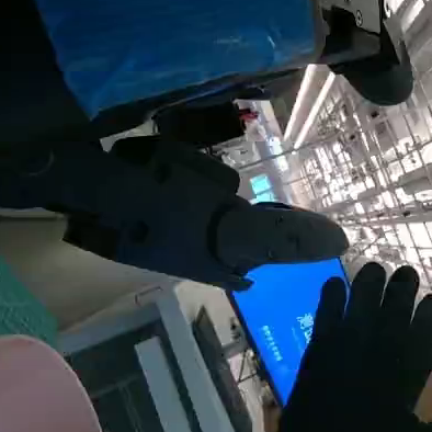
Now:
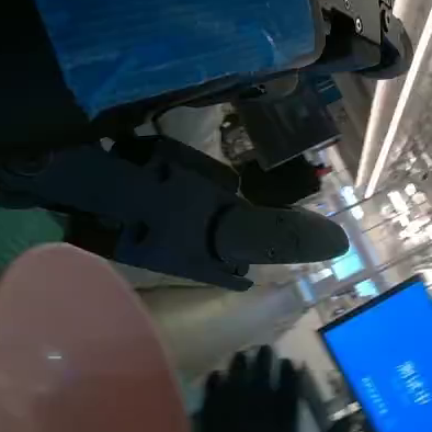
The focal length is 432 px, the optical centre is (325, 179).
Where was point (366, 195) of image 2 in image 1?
[293, 148]
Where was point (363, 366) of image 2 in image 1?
[265, 316]
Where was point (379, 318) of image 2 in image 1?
[286, 270]
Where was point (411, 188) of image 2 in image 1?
[338, 146]
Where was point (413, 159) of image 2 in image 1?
[344, 118]
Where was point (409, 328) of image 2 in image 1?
[314, 281]
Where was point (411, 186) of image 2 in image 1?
[338, 145]
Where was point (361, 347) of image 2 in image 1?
[264, 296]
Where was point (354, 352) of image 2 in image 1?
[256, 301]
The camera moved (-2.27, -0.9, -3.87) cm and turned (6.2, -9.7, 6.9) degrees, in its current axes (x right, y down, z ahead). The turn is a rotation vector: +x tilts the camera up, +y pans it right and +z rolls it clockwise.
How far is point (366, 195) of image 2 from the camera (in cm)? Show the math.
In image 1: (293, 148)
Lens distortion: small
Without the rotation = (293, 148) rotated by (-6.2, 9.7, -6.9) degrees = (366, 194)
Shift in y = 194 - 195 = -1 px, too small to triangulate
Estimated depth ≈ 585.8 cm
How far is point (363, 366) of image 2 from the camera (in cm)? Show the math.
In image 1: (265, 316)
Lens distortion: small
Without the rotation = (265, 316) rotated by (-6.2, 9.7, -6.9) degrees = (358, 371)
Shift in x = 358 - 363 = -5 px, too small to triangulate
Estimated depth ≈ 114.0 cm
